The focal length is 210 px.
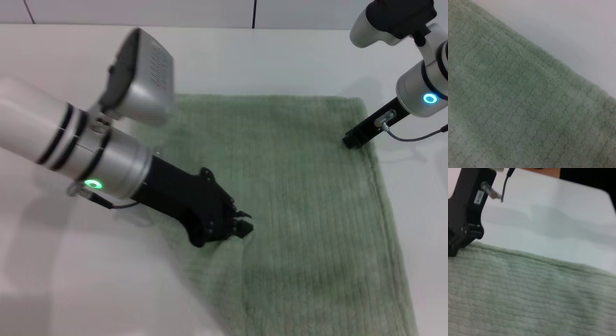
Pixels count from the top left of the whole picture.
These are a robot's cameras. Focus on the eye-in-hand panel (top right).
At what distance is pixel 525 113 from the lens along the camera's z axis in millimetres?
194

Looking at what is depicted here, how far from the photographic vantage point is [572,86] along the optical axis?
0.200 m

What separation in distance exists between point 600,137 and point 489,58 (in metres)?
0.128

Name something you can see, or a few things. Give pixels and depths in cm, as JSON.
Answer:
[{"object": "towel", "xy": [499, 104], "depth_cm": 19.8}]

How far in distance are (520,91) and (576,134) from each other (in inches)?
2.51

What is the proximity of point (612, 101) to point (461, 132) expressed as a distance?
0.453 ft

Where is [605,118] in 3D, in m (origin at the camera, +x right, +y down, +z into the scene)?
(0.064, 0.031, 0.189)

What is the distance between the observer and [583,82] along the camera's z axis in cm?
20.2

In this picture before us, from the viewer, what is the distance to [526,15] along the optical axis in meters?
0.238

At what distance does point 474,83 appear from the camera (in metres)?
0.206

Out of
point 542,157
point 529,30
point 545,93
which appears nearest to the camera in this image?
point 542,157

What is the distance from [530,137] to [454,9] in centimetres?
16.5

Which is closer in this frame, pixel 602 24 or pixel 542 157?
pixel 542 157

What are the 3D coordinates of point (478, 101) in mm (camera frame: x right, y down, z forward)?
(-51, 17, 199)

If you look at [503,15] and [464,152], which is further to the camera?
[503,15]

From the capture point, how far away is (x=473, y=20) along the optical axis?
233 millimetres

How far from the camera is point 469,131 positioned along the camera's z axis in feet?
0.621

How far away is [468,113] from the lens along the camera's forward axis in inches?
7.67
